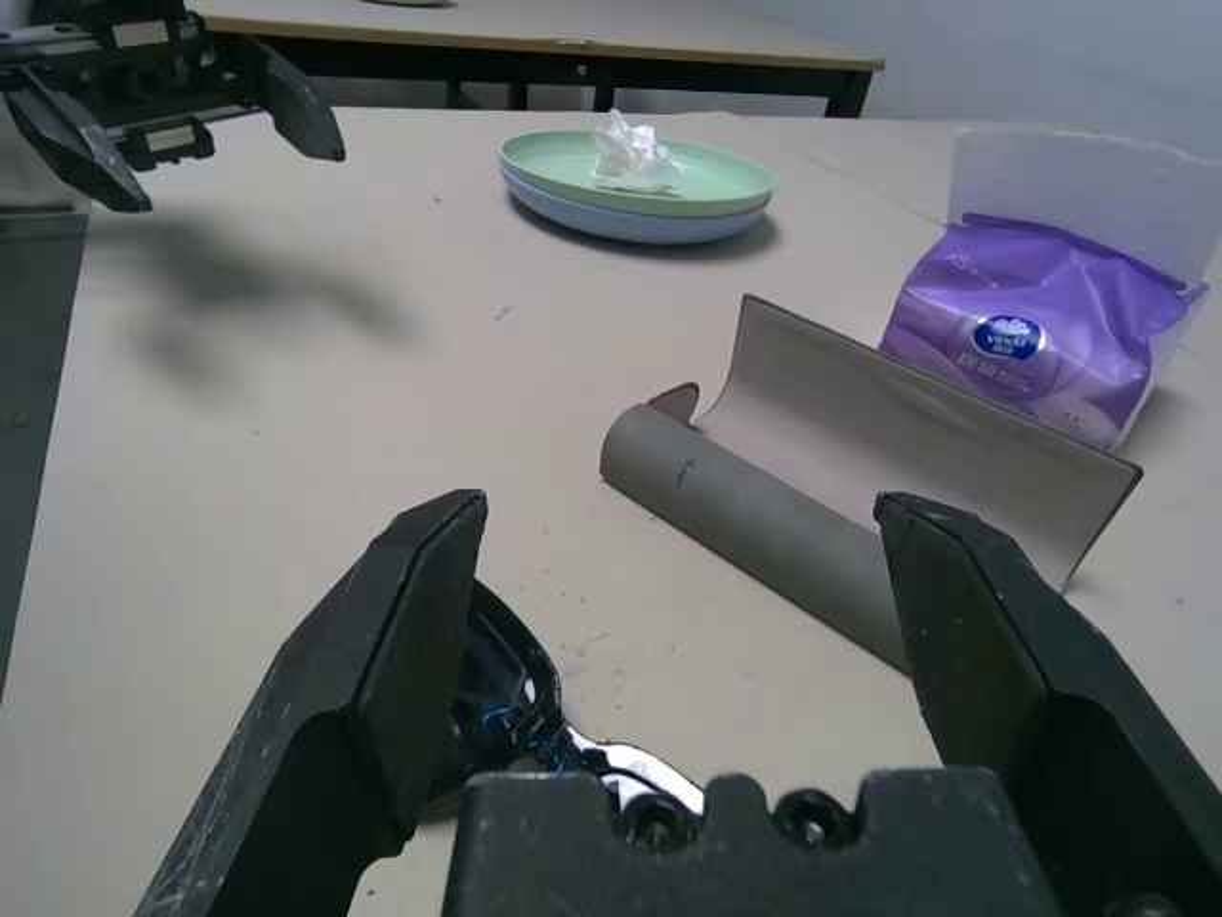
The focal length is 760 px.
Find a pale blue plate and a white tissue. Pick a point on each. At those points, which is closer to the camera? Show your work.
Pale blue plate: at (613, 224), depth ≈ 45.2 cm
White tissue: at (634, 163), depth ≈ 50.6 cm
Compare the depths: 45.2 < 50.6
Closer: pale blue plate
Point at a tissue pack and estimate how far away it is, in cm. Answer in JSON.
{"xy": [1058, 295], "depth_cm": 34.3}
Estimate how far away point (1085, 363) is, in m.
0.326
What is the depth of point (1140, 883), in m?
0.068
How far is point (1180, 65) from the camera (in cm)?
134.4
